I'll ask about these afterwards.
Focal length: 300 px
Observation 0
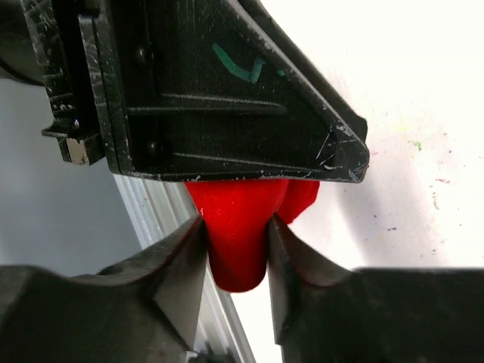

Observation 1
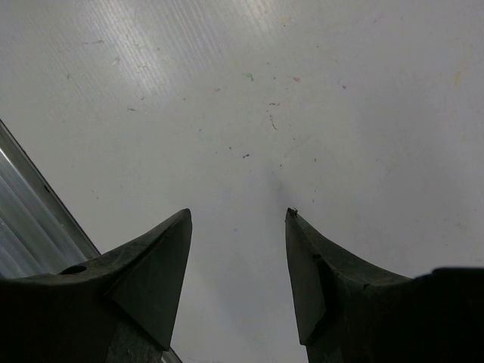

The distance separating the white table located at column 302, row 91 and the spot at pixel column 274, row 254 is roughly 161 millimetres.
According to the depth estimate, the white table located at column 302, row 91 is 254 millimetres from the camera.
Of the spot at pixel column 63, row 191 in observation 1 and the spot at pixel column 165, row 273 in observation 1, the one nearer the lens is the spot at pixel column 165, row 273 in observation 1.
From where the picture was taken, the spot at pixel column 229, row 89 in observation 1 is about 254 millimetres away.
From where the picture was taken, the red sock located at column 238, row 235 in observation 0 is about 121 millimetres away.
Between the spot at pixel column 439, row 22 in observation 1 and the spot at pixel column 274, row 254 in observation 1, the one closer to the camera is the spot at pixel column 439, row 22 in observation 1.
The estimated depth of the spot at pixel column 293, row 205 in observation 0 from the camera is 144 millimetres.
